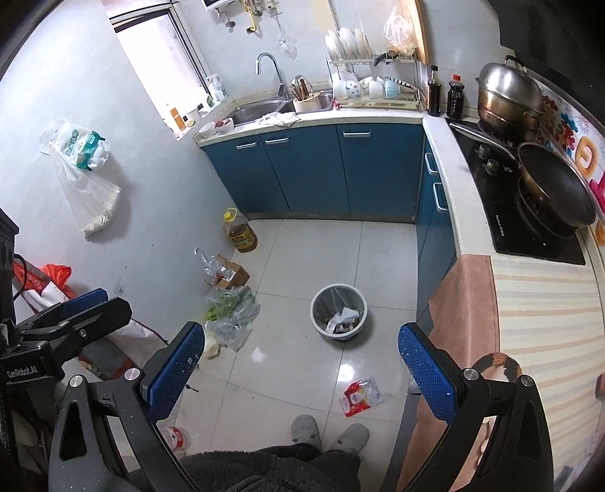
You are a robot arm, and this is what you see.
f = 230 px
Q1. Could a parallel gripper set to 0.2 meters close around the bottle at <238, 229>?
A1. Yes

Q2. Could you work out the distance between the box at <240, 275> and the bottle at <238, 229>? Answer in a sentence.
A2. Measured in 3D, the distance from the box at <240, 275> to the bottle at <238, 229> is 0.31 meters.

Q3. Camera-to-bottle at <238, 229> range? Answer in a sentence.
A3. The camera is separated from the bottle at <238, 229> by 1.52 meters.

